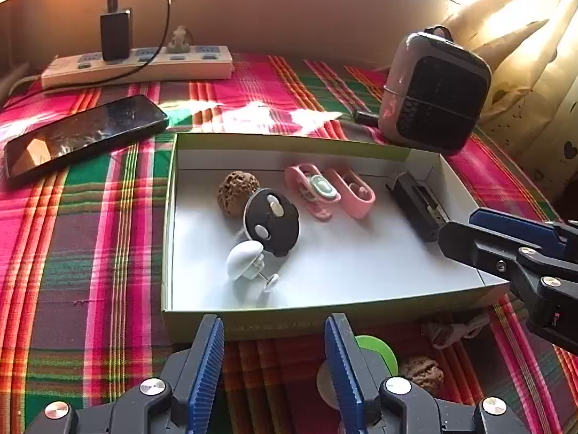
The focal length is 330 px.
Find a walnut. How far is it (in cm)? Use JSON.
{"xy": [239, 186], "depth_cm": 20.9}
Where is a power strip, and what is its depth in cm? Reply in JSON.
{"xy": [206, 62], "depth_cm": 36.2}
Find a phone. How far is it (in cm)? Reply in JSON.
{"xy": [114, 125], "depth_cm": 26.4}
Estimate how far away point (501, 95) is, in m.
0.522
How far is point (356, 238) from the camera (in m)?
0.236
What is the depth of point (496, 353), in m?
0.190
